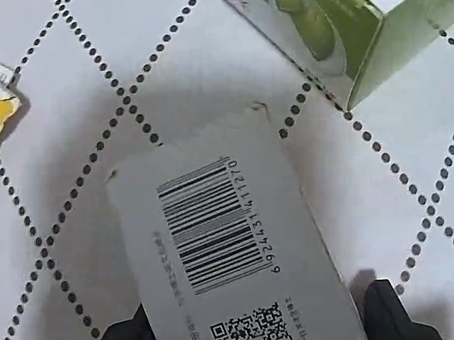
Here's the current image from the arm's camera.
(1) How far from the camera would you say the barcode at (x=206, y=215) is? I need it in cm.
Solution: ~9.5 cm
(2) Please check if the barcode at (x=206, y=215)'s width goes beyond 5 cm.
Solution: no
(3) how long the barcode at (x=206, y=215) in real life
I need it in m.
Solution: ~0.028 m
